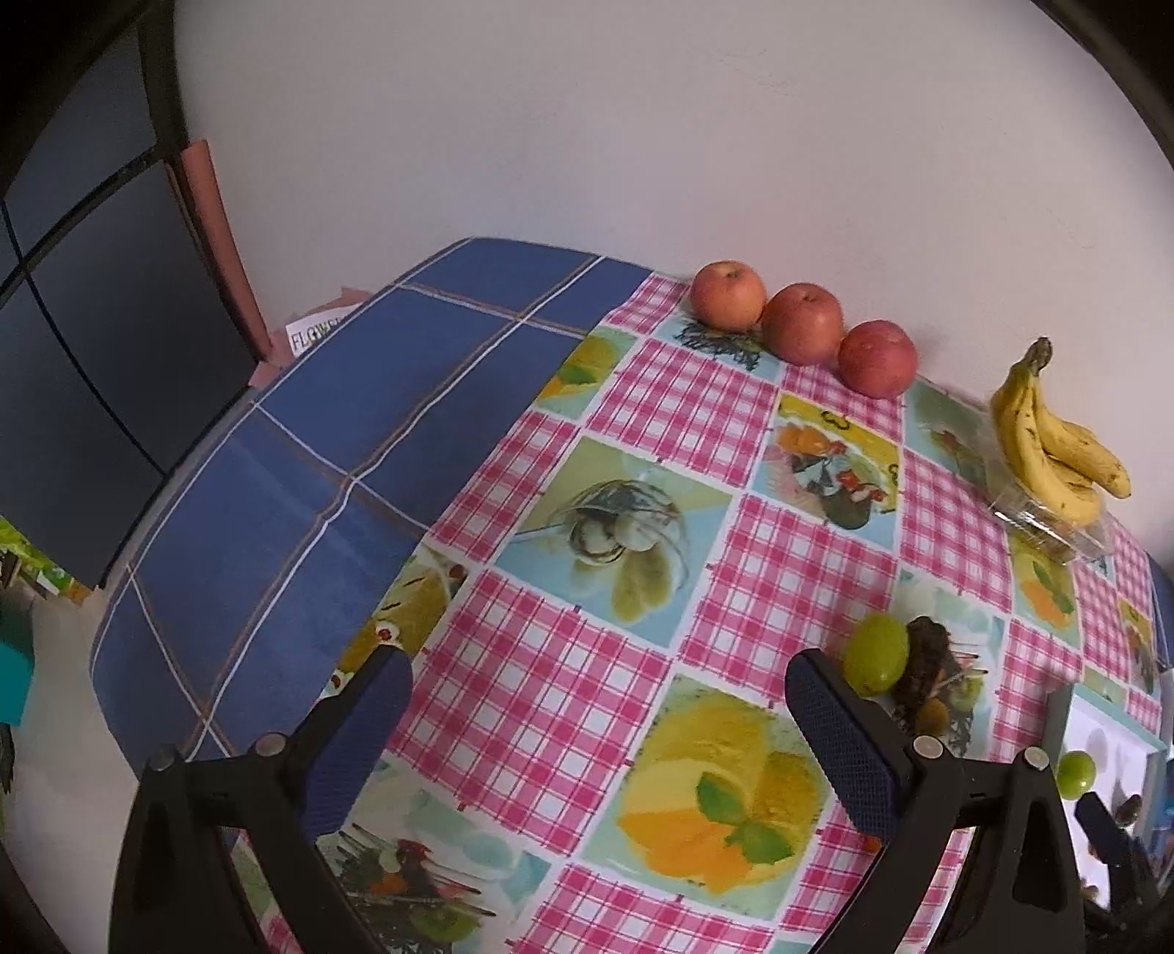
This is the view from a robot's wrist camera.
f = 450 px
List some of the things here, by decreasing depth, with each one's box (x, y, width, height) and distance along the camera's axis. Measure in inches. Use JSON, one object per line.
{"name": "red apple", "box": [690, 261, 77, 71], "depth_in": 13.9}
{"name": "red apple", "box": [762, 283, 82, 82], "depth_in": 13.0}
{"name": "red apple", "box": [839, 320, 80, 78], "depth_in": 12.3}
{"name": "green fruit", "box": [842, 613, 67, 84], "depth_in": 7.9}

